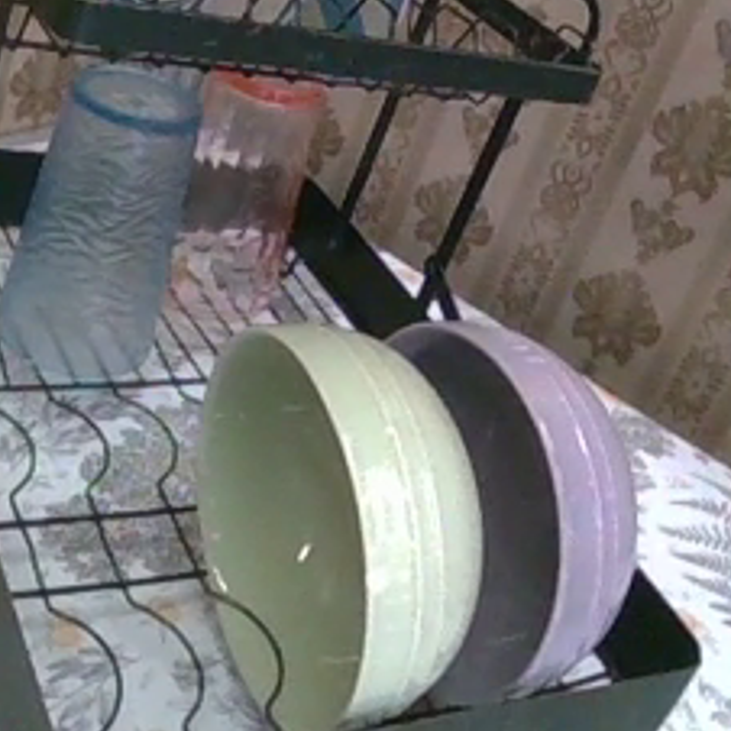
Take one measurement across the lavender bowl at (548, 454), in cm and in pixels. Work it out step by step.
Physical span ≈ 13.5 cm
Edges: (500, 327), (545, 683)
Apparent span = √((545 - 500)² + (683 - 327)²) = 359 px
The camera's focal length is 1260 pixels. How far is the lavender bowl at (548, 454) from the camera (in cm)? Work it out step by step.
Distance = focal length × physical span / apparent span = 1260 × 13.5 / 359 = 47.4 cm
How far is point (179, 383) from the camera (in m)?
0.66
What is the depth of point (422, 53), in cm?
52.5
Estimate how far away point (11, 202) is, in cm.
72.3
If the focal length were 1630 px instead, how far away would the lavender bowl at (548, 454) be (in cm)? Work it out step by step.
Distance = focal length × physical span / apparent span = 1630 × 13.5 / 359 = 61.3 cm
